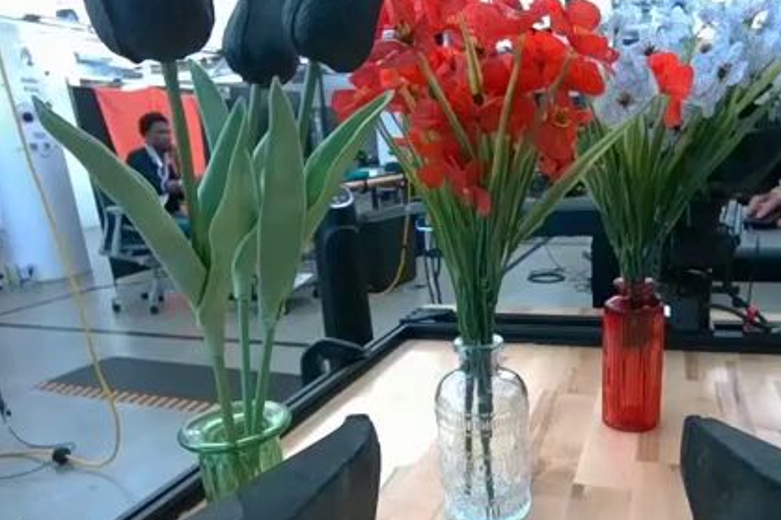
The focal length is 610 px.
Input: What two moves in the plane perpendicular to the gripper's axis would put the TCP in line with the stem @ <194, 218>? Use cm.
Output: You'd move 11.5 cm left and 2.0 cm up.
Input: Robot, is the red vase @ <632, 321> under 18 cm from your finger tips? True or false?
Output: False
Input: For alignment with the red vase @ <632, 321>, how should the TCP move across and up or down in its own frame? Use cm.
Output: Move 10.6 cm right and 9.1 cm down.
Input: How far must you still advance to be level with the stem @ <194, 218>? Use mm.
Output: The stem @ <194, 218> is 125 mm ahead.
